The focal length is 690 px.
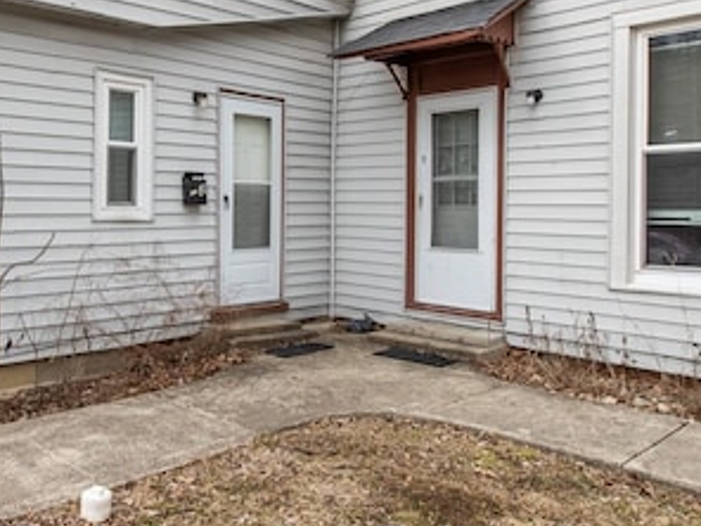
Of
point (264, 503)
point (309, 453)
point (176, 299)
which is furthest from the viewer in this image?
point (176, 299)

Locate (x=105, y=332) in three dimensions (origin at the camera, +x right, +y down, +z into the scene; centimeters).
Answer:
(-199, 57, 536)

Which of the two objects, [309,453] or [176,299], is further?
[176,299]

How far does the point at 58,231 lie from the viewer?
196 inches

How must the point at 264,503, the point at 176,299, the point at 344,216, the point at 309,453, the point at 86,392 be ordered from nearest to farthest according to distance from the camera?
1. the point at 264,503
2. the point at 309,453
3. the point at 86,392
4. the point at 176,299
5. the point at 344,216

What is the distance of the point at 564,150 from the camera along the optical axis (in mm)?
5792

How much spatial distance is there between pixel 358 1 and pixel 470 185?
2.29 m

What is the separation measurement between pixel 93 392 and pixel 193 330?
52.8 inches

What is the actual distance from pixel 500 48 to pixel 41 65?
359cm

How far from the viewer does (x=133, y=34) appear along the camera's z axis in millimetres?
5372

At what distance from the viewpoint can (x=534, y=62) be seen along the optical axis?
593 centimetres

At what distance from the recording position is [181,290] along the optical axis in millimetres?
5948

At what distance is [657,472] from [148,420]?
107 inches

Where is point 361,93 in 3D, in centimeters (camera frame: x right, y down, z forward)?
(7, -176, 713)

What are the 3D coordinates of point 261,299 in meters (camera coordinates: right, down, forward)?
(-0.90, 0.35, 6.76)

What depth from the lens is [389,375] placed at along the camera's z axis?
5421mm

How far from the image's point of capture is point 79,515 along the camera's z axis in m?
2.90

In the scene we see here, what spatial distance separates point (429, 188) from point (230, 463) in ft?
12.6

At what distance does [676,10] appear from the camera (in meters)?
5.22

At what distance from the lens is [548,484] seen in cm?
361

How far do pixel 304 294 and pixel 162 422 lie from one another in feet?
10.4

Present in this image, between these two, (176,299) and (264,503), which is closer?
(264,503)
